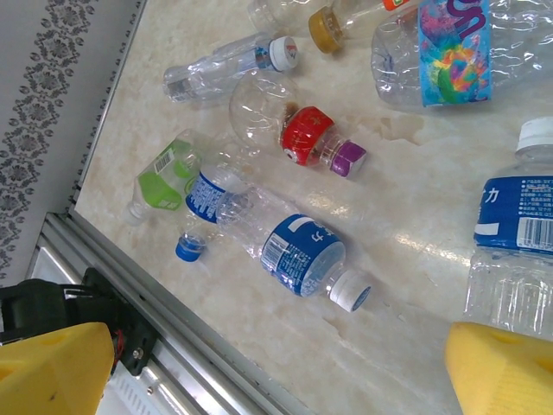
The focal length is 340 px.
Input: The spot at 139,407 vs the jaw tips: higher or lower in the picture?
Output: Lower
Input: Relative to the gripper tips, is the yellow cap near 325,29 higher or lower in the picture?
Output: Higher
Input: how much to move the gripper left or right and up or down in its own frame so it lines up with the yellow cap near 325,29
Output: Right 0.048 m / up 0.088 m
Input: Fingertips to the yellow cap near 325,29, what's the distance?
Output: Roughly 0.318 m
